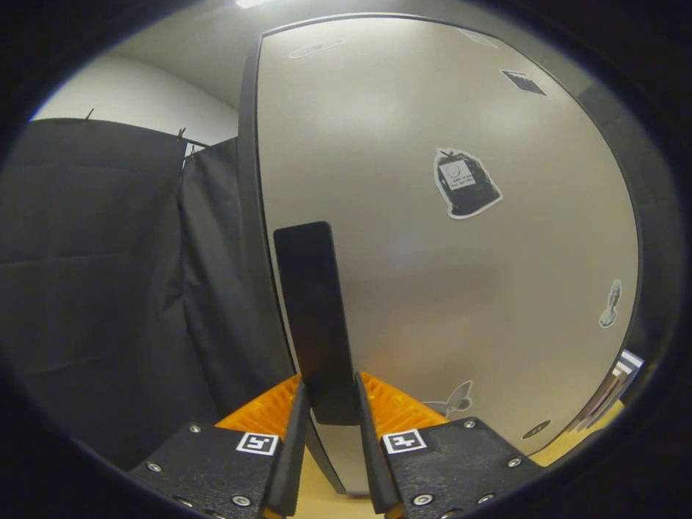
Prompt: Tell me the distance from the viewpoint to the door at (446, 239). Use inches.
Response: 5.6 inches

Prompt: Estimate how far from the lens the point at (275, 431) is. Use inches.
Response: 2.7 inches

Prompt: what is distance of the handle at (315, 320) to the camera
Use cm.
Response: 11.2 centimetres

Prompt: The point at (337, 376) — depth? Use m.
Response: 0.114 metres

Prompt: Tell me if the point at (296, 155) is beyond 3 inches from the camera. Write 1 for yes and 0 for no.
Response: 1

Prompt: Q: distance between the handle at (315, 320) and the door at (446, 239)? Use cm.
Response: 9.6 centimetres

